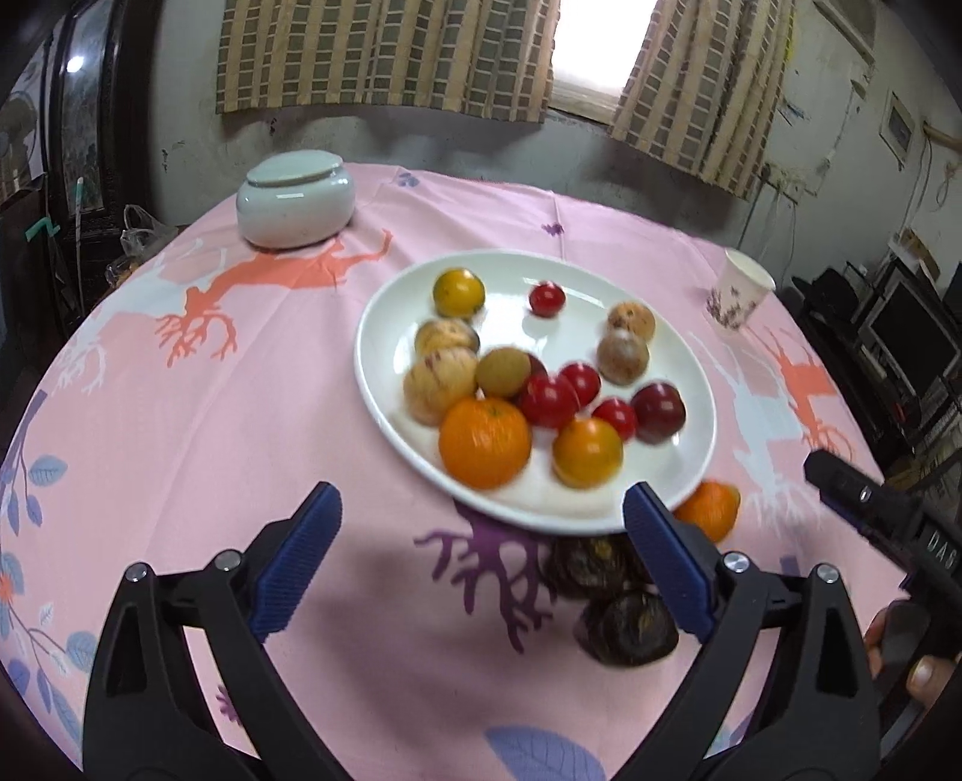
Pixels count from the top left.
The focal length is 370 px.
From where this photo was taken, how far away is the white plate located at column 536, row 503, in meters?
0.187 m

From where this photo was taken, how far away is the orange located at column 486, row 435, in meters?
0.171 m

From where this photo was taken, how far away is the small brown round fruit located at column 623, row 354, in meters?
0.253 m

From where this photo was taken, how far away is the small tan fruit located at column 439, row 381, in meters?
0.184 m

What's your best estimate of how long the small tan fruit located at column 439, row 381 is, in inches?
1.8 in

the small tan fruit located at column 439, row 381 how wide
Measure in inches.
1.1 in

